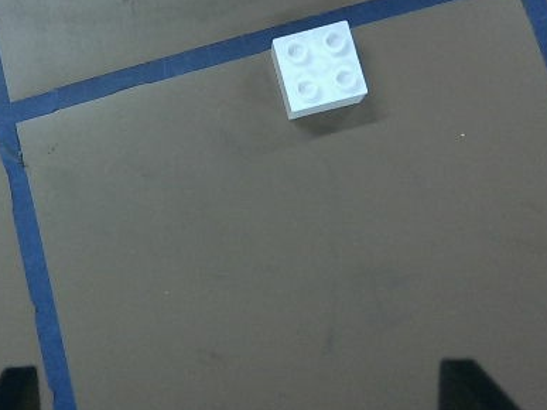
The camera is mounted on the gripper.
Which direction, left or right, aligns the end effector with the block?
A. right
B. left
A
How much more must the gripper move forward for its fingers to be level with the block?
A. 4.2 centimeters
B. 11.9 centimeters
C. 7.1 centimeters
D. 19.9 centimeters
B
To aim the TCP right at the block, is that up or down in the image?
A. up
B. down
A
